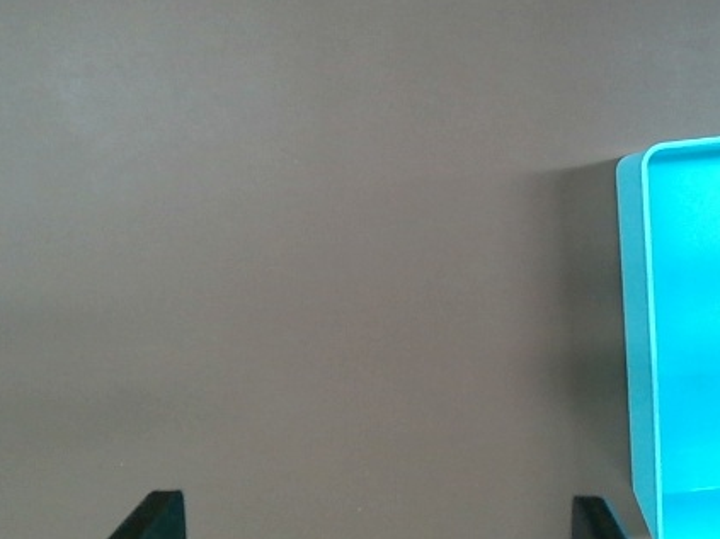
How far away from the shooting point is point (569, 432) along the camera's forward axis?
55.6 centimetres

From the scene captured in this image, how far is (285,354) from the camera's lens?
1.874ft

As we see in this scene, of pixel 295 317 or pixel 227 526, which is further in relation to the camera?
pixel 227 526

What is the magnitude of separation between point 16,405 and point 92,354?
0.086 meters

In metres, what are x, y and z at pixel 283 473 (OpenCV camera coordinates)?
(-0.066, 0.180, 0.590)

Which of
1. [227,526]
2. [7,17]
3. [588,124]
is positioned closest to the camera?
[588,124]

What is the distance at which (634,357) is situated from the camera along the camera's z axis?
0.502 metres

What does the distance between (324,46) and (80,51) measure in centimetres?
19.4

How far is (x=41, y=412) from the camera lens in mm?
604

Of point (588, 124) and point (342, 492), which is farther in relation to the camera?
point (342, 492)

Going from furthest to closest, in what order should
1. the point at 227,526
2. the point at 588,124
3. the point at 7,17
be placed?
the point at 227,526 → the point at 7,17 → the point at 588,124

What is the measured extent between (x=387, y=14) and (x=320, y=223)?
6.84 inches

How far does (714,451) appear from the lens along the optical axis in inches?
21.38

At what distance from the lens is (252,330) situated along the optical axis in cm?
57.1

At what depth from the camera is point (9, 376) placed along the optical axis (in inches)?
23.67

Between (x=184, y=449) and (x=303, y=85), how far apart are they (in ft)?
1.084

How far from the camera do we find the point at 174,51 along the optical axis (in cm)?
53.8

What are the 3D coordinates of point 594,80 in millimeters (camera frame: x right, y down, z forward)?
(186, -150, 505)

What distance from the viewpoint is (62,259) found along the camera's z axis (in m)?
0.578

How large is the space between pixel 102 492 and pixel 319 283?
277 mm

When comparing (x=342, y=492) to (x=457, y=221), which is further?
(x=342, y=492)

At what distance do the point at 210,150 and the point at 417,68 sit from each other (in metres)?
0.180

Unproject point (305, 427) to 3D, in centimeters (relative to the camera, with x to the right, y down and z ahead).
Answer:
(-4.6, 13.8, 58.1)
